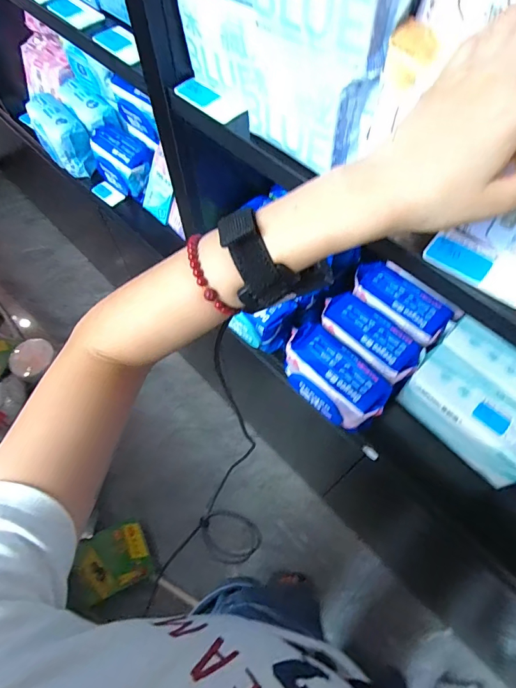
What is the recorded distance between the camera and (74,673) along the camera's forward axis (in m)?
0.16

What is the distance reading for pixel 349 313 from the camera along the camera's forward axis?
2.196 feet

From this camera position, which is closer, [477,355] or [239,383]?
[477,355]

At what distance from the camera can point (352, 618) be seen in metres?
1.11

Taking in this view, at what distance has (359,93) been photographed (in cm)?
29.5

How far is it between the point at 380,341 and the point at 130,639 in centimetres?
54.2

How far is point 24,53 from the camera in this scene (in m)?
0.98

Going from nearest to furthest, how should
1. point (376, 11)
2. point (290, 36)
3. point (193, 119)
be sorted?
point (376, 11)
point (290, 36)
point (193, 119)

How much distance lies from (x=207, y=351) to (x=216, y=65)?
1170 millimetres

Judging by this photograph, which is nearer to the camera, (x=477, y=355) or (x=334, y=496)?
(x=477, y=355)

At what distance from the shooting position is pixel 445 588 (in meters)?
1.14

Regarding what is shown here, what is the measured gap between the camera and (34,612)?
6.52 inches

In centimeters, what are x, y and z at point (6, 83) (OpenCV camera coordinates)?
(-64.1, -66.5, 101.5)

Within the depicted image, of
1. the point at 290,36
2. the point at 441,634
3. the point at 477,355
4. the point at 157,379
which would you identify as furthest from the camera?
the point at 157,379

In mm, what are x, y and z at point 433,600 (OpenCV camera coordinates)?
(502, 735, 1141)

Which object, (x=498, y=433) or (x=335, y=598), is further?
(x=335, y=598)

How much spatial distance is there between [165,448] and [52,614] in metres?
1.32

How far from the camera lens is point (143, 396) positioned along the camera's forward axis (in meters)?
1.48

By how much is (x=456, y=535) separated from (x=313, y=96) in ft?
4.04

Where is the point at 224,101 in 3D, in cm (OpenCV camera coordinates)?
(-3.4, -24.9, 40.8)

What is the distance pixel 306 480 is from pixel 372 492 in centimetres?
21.5

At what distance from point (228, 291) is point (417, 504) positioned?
1.18m

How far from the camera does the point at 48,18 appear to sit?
537 millimetres
